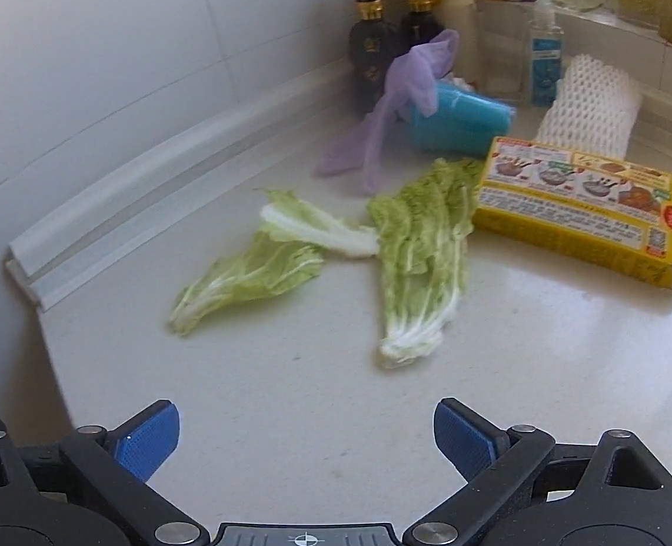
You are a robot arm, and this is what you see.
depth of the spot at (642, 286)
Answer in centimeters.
approx. 23.9cm
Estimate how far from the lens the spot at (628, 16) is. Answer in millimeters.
approx. 345mm
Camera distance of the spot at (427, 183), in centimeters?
approx. 33.0cm
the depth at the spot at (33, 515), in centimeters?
approx. 4.8cm
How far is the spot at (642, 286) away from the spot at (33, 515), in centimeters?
approx. 31.6cm
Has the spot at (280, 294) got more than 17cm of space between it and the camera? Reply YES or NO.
YES
